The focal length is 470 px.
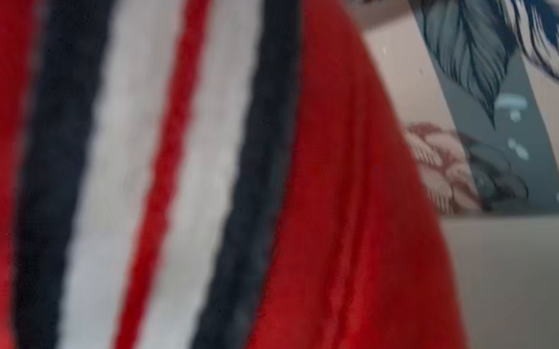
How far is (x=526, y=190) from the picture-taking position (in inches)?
20.72

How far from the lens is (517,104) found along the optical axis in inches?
19.15

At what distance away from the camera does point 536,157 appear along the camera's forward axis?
1.649ft

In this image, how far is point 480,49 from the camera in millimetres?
478

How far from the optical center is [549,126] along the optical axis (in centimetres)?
48.0

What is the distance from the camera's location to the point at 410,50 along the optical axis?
51.8cm

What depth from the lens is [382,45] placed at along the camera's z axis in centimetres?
53.2
